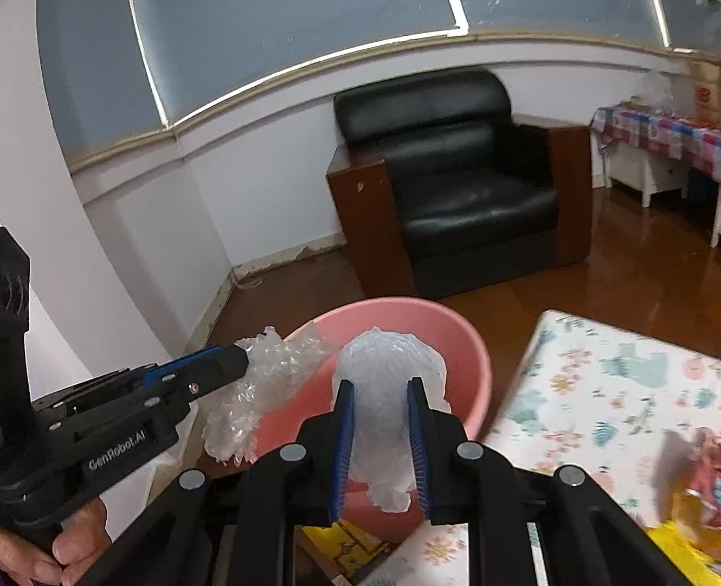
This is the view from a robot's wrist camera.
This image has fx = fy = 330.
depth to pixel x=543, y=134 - 88.8 centimetres
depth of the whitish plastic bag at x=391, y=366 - 12.5 centimetres
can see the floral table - Yes
